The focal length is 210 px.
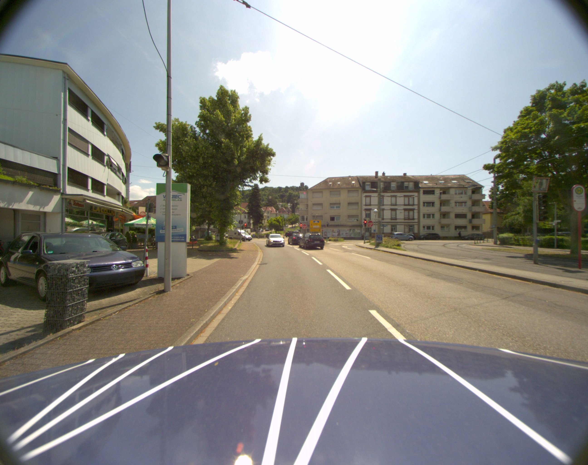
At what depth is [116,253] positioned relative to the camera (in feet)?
19.3

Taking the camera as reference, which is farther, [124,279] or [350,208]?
[350,208]

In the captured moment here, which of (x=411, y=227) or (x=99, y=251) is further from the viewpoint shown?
(x=411, y=227)

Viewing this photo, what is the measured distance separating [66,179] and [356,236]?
46.1 meters

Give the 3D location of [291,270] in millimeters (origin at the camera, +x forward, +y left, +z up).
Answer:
(9077, 169, -1560)

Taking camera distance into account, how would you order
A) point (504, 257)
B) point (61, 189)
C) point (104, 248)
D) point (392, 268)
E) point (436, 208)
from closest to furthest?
point (104, 248) → point (392, 268) → point (61, 189) → point (504, 257) → point (436, 208)

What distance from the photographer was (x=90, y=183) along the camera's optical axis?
15.9 meters

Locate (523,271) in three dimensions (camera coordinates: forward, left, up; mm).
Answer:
(8940, -9906, -1590)

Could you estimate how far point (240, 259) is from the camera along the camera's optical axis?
12.9 m

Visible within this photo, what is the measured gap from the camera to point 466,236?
44.2m

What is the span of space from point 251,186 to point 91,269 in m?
15.7

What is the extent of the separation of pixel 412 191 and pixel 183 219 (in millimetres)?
52468

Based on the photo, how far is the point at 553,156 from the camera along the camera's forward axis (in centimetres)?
1359

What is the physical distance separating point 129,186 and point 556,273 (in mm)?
45605

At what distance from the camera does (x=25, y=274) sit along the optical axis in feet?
14.7

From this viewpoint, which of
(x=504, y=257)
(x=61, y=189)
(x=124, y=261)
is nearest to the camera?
(x=124, y=261)

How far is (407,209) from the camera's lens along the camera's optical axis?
158 feet

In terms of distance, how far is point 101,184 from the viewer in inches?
692

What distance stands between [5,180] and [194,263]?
10363 mm

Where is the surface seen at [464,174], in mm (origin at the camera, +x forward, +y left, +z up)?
(52426, -43098, 15378)

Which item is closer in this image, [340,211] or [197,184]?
[197,184]

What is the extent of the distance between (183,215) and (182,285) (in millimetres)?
2185

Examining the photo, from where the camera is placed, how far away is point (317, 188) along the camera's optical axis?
168 feet
